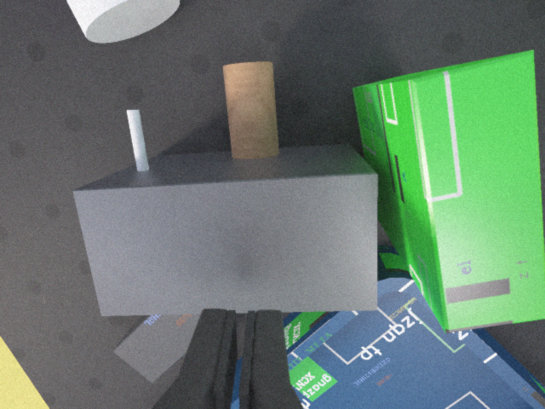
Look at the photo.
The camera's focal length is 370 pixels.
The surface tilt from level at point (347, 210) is 0 deg.
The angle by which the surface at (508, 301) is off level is 0 deg.
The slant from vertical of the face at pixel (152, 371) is 90 deg.
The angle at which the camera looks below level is 73 deg.
